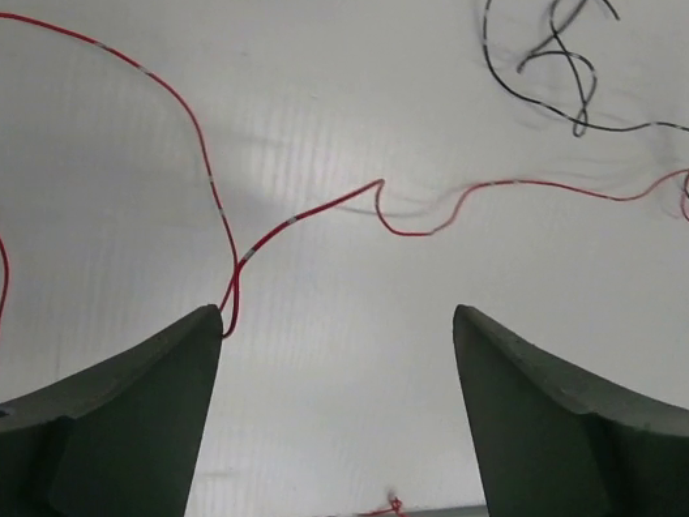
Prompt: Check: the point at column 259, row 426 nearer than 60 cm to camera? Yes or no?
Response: Yes.

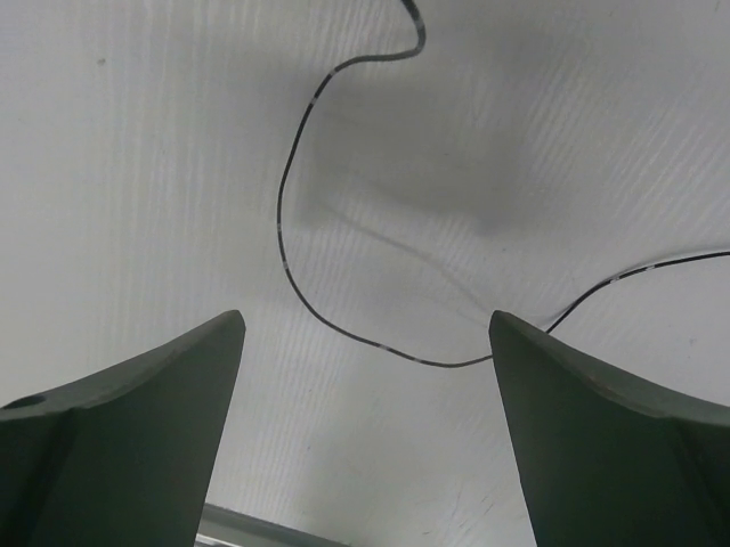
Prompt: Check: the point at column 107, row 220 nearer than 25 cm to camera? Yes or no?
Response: Yes.

